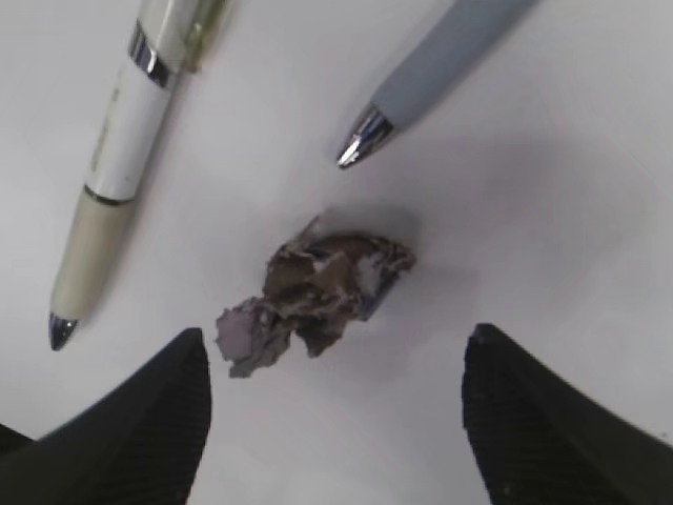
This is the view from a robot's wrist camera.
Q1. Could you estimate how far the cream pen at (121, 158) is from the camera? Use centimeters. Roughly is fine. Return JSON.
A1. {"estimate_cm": 12}

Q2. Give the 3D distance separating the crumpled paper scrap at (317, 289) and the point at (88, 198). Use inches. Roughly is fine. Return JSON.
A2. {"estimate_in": 2}

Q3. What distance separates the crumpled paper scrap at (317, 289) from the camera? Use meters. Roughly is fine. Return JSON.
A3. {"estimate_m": 0.12}

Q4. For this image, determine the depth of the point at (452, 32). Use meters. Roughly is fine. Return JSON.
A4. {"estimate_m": 0.10}

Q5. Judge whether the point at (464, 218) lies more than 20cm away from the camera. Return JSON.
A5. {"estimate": false}

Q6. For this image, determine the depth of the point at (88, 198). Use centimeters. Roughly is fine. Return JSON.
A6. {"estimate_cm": 13}

